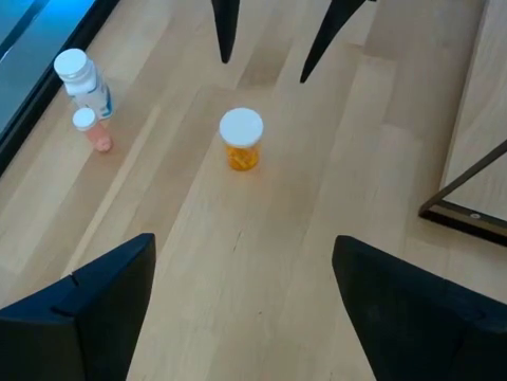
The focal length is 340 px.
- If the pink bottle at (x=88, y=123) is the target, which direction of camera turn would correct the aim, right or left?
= left
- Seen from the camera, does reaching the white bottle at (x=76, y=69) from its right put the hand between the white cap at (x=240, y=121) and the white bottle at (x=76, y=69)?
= yes
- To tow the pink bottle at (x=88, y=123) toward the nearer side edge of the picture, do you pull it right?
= no
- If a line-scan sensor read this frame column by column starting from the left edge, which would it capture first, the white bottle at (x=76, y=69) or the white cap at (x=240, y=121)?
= the white bottle
